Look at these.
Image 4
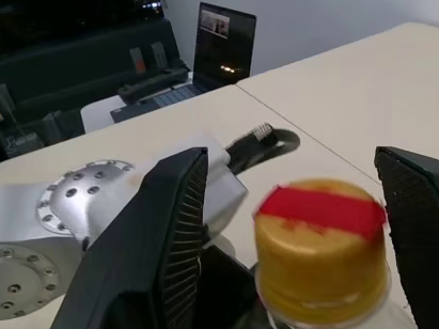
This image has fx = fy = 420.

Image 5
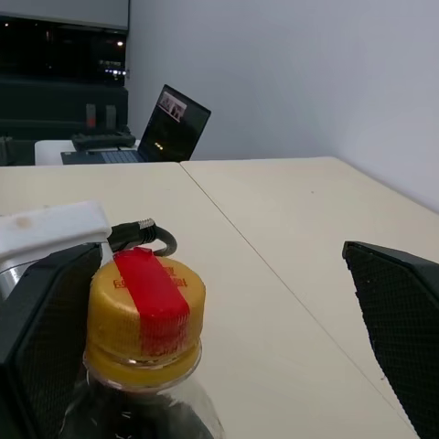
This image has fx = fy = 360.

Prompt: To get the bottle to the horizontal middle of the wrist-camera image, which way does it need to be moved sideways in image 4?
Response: Left

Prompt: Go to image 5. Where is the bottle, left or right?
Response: Left

